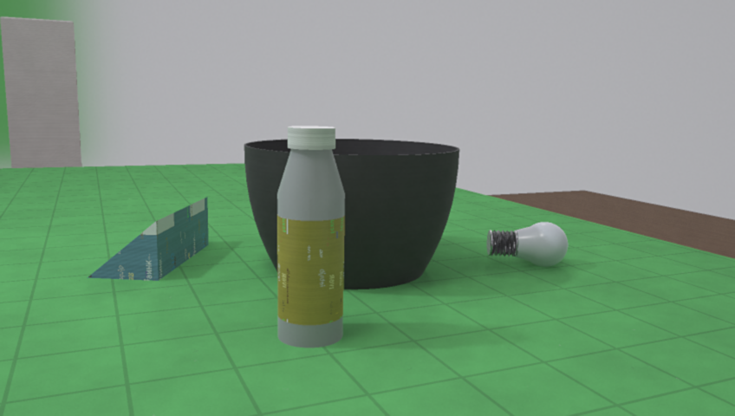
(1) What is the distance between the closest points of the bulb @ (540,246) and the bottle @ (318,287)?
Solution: ~9 inches
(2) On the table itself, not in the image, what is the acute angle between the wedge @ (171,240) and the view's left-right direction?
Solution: ~86°
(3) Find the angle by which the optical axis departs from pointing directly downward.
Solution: ~80°
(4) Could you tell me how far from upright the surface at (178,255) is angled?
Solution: ~0°
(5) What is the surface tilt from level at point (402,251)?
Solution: ~71°
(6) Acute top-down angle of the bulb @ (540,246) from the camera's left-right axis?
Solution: ~2°
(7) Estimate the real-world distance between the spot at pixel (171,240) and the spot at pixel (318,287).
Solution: ~9 inches
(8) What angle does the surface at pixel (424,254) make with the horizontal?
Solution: ~68°
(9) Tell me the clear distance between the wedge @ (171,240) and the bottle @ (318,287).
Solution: ~6 inches
